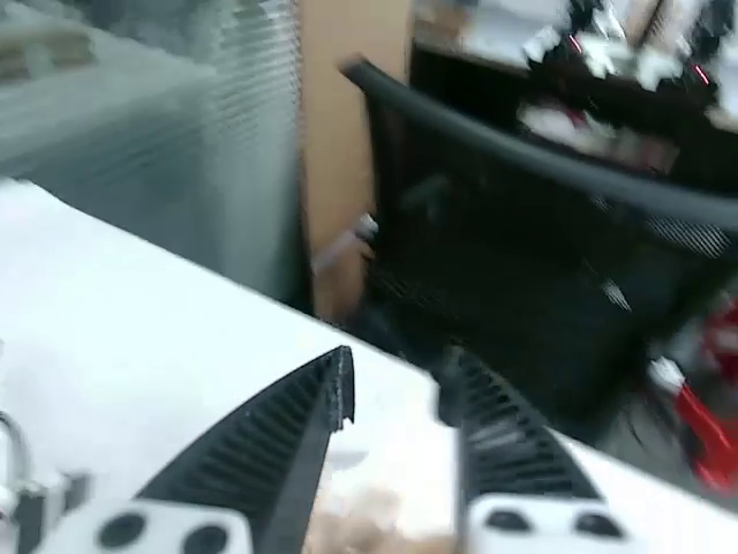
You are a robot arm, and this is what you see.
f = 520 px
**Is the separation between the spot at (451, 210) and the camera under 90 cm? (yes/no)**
Yes.

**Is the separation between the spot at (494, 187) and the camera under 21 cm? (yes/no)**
No.

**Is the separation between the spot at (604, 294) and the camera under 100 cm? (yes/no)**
Yes.

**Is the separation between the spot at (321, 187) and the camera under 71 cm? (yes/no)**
No.

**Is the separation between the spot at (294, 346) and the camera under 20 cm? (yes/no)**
No.

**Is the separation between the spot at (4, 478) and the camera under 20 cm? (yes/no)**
No.

